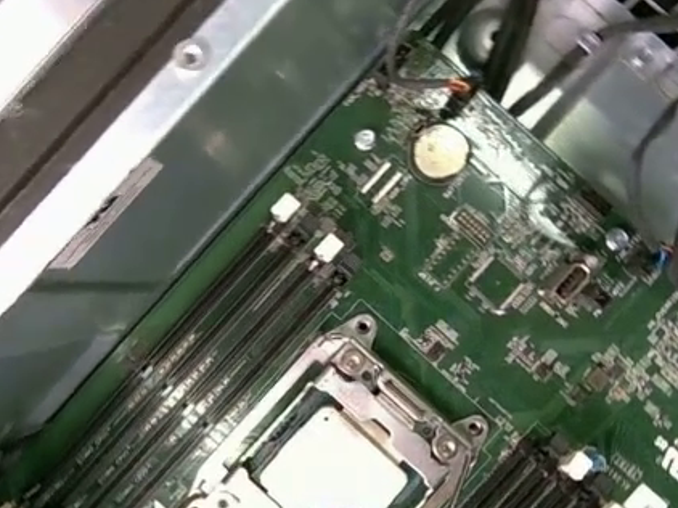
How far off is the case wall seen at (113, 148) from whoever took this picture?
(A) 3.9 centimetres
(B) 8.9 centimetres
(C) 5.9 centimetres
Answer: (B) 8.9 centimetres
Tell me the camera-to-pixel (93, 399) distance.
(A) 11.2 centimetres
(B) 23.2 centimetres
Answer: (B) 23.2 centimetres
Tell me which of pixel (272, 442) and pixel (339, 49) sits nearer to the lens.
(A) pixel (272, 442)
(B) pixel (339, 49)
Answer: (B) pixel (339, 49)
